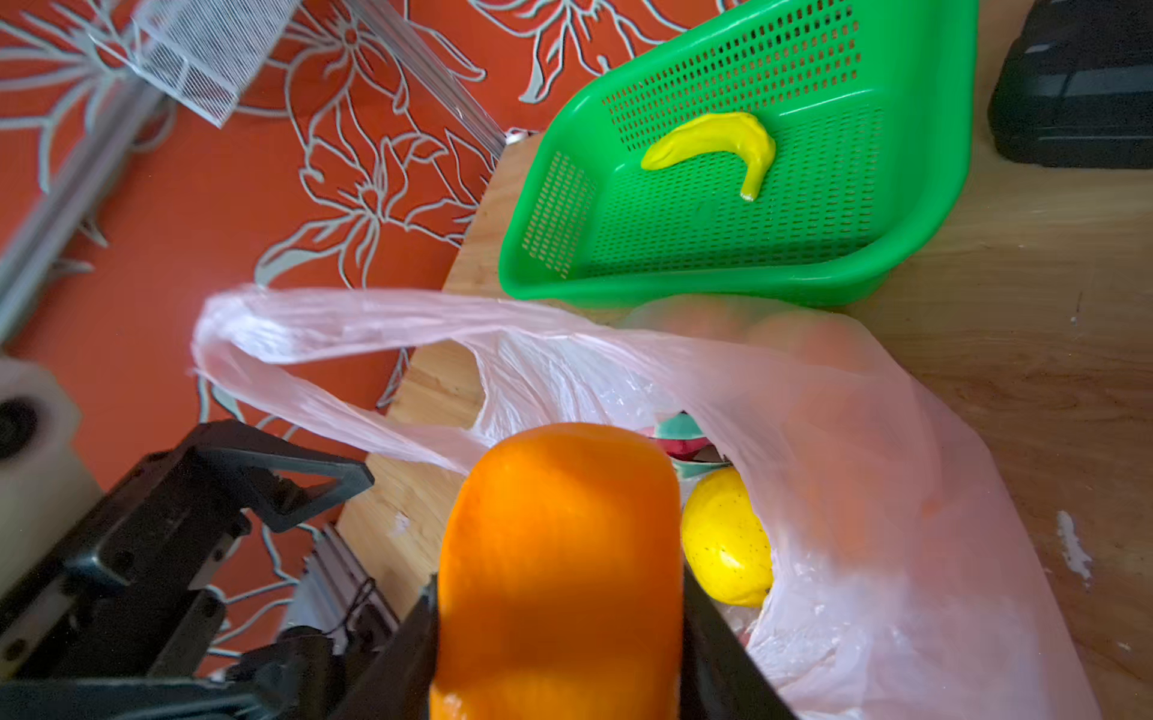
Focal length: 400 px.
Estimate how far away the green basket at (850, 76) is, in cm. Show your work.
Real size: about 39.0 cm
Edge pixels: (537, 154), (969, 151)
Size in pixels = sqrt((969 - 537)^2 + (154 - 151)^2) = 432 px
Distance = focal length * real size / size in pixels = 400 * 39.0 / 432 = 36.1 cm
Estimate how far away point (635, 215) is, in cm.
47.6
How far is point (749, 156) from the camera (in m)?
0.37
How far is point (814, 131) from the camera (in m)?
0.37
